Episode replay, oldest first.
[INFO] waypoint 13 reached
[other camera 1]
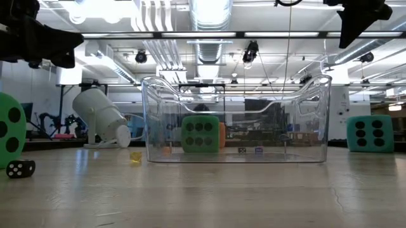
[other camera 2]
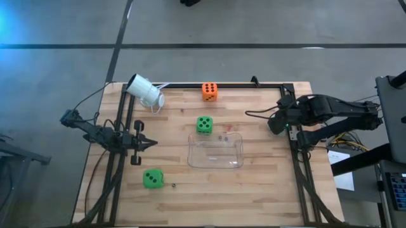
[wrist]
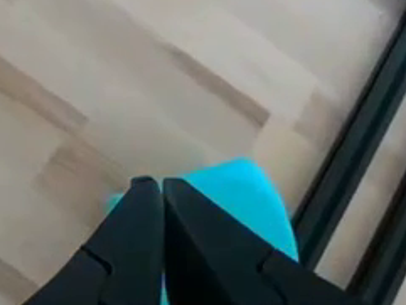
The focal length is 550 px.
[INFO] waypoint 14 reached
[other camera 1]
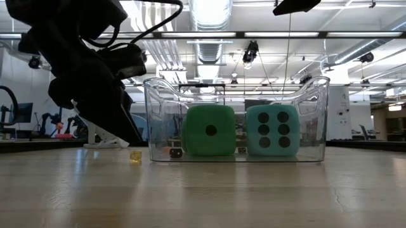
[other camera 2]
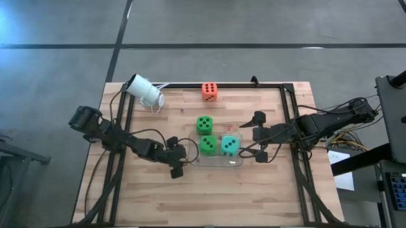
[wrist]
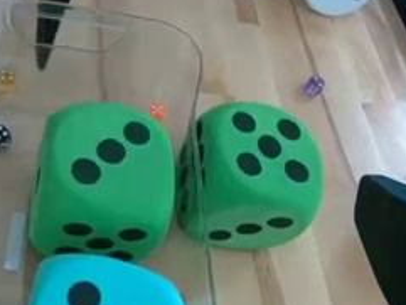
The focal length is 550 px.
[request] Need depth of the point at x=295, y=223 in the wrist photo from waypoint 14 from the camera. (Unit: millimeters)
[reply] 372
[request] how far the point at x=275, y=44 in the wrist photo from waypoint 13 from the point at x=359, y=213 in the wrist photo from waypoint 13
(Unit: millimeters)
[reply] 126
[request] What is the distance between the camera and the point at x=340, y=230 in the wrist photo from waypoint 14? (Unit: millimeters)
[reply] 457
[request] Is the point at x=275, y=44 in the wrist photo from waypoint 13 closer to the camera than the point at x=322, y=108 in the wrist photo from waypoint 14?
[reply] Yes
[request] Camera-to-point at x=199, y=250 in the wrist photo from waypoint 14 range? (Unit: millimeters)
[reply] 401
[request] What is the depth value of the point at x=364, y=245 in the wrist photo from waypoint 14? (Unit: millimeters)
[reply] 113
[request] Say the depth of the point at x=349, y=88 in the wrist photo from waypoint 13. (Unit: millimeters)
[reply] 400
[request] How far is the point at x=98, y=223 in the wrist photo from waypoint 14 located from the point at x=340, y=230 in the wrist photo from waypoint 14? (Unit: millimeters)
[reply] 225
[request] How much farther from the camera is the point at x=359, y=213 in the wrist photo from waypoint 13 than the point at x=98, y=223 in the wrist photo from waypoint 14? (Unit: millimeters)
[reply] 79
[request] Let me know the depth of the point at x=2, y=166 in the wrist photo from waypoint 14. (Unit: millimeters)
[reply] 379
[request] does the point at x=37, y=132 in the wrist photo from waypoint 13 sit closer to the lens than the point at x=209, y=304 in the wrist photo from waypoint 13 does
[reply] No
